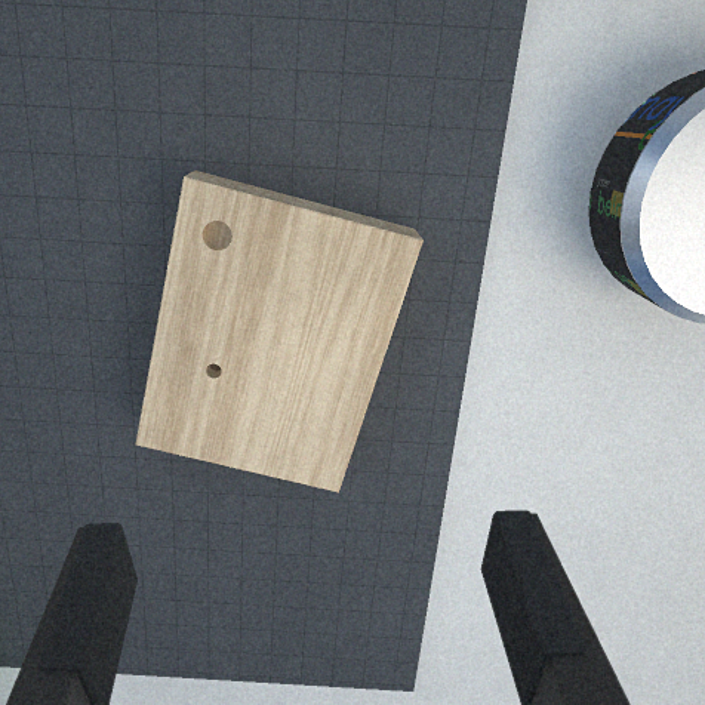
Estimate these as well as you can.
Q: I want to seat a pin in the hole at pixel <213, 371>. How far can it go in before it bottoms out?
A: 7 millimetres
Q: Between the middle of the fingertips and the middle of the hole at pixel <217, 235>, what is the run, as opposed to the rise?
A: 54 millimetres
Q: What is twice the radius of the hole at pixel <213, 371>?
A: 6 millimetres
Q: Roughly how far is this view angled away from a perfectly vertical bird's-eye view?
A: 22 deg
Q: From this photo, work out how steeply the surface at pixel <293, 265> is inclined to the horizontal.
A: 0 deg
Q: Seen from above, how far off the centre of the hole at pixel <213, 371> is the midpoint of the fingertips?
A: 39 millimetres
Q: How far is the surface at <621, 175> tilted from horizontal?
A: 90 deg
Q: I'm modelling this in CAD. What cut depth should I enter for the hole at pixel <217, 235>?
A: 5 millimetres
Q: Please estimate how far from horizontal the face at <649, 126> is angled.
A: 89 deg
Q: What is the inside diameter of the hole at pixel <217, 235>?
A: 11 millimetres
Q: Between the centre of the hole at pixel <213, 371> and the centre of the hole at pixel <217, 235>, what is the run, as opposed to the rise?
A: 52 millimetres
